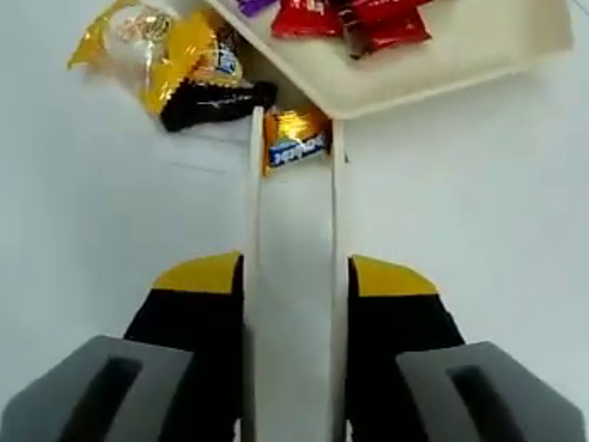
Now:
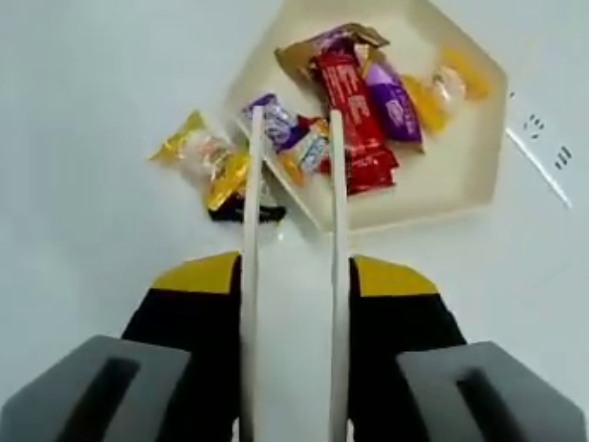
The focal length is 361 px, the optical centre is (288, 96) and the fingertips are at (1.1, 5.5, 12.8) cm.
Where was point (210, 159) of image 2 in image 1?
[144, 35]
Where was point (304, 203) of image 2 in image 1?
[297, 73]
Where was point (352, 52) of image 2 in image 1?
out of view
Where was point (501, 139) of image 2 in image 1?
out of view
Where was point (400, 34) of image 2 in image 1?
out of view
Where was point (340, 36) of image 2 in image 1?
out of view
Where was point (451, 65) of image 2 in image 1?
out of view
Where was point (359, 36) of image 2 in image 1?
out of view
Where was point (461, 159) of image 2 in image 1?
[510, 4]
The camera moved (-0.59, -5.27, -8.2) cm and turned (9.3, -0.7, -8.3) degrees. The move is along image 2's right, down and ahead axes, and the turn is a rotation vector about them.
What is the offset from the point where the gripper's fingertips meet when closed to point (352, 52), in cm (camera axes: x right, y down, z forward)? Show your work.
Same point in image 1: out of view, so can't triangulate
Estimated depth: about 26.6 cm
Right of the camera = (x - centre x) * depth / focal length = (352 - 288) * 26.6 / 361 = 4.7 cm
Down from the camera = (y - centre y) * depth / focal length = (52 - 96) * 26.6 / 361 = -3.2 cm
Offset = (right, down, depth) - fingertips = (4.7, -3.2, 26.6) - (1.1, 5.5, 12.8) = (3.6, -8.7, 13.8) cm
Between the fingers? no
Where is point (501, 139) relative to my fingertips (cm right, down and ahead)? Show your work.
Same point in image 1: out of view, so can't triangulate
Estimated depth: about 22.6 cm
Right of the camera: about 15.3 cm
Down from the camera: about 3.1 cm
Offset = (right, down, depth) - fingertips = (15.3, 3.1, 22.6) - (1.1, 5.5, 12.8) = (14.2, -2.4, 9.8) cm
Between the fingers? no
